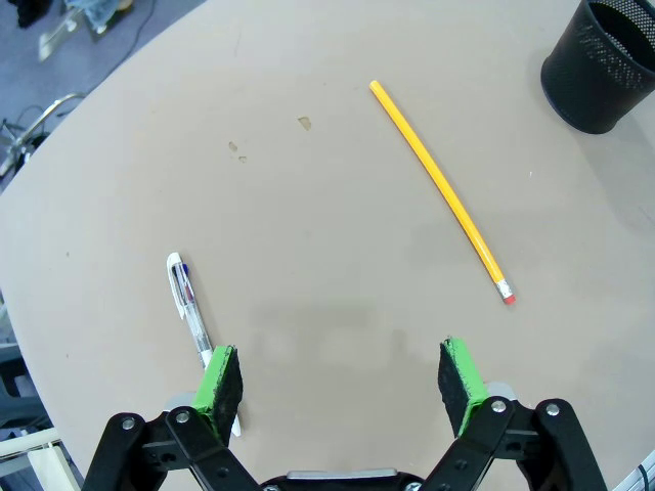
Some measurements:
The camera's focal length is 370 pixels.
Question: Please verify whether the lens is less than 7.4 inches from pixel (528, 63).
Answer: No

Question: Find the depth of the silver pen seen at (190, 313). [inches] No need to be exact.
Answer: 10 inches

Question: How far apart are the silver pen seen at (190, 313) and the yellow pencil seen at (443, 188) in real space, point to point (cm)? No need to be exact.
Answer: 20 centimetres

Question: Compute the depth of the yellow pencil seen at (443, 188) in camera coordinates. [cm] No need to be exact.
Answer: 24 centimetres

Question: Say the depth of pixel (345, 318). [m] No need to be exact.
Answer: 0.25 metres

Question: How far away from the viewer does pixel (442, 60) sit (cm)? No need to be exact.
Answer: 26 centimetres

